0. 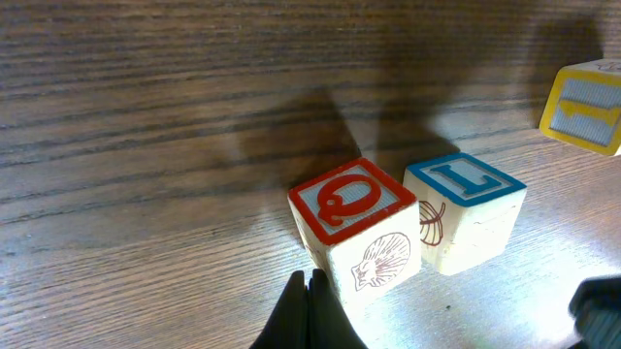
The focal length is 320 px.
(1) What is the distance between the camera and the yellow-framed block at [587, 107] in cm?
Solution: Roughly 12.6 cm from the viewpoint.
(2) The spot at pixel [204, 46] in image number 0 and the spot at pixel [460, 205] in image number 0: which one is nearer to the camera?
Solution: The closer one is the spot at pixel [204, 46] in image number 0.
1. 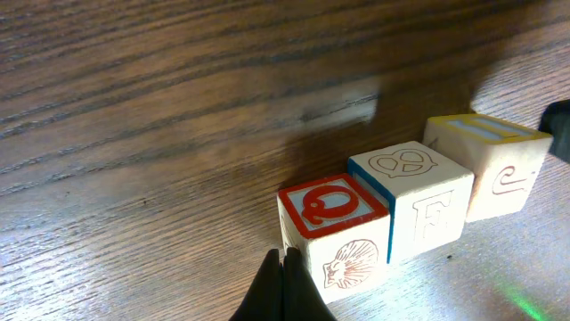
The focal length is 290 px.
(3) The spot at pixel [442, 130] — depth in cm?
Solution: 11.0 cm.
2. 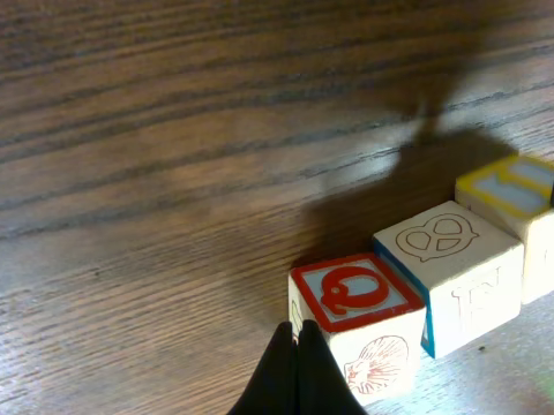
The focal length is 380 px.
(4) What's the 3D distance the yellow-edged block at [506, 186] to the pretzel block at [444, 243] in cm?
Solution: Approximately 2.8 cm.
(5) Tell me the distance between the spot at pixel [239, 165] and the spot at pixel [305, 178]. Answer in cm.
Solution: The distance is about 1.9 cm.
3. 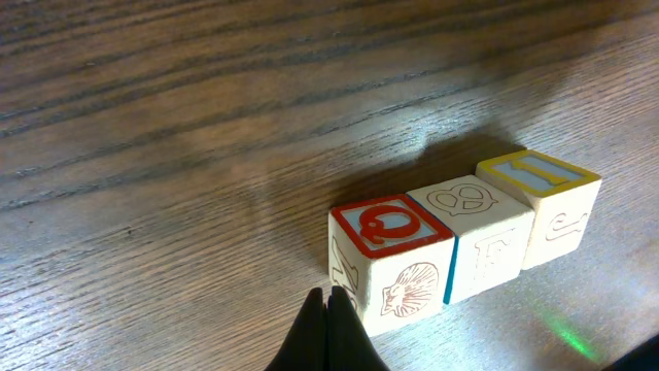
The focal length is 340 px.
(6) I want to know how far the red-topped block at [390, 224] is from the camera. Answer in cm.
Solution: Depth: 10.5 cm.
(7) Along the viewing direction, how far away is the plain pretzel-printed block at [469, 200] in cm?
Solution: Somewhere near 11.5 cm.
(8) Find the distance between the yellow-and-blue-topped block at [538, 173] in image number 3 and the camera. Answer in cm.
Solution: 12.1 cm or so.
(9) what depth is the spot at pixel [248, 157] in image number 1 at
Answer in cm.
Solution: Close to 10.1 cm.
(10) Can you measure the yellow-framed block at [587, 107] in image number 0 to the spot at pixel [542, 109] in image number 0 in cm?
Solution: Best guess: 1.6 cm.
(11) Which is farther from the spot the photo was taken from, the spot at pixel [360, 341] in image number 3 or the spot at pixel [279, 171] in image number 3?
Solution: The spot at pixel [279, 171] in image number 3, I'd say.
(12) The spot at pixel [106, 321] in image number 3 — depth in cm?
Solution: Roughly 10.1 cm from the viewpoint.
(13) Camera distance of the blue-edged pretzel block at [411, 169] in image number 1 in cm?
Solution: About 9.9 cm.
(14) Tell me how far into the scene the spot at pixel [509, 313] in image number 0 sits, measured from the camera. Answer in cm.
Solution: 24.3 cm.
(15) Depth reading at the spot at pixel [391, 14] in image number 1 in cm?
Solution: Approximately 9.5 cm.
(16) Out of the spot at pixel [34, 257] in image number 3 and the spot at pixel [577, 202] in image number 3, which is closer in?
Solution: That would be the spot at pixel [34, 257] in image number 3.
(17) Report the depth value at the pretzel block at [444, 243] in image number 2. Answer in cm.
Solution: About 10.6 cm from the camera.
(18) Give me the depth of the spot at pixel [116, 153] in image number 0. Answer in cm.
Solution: It's 7.8 cm away.
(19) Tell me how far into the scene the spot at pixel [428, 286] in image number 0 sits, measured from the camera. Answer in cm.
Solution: About 17.1 cm from the camera.
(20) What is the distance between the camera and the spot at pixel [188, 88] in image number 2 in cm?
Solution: The spot at pixel [188, 88] in image number 2 sits about 8.7 cm away.
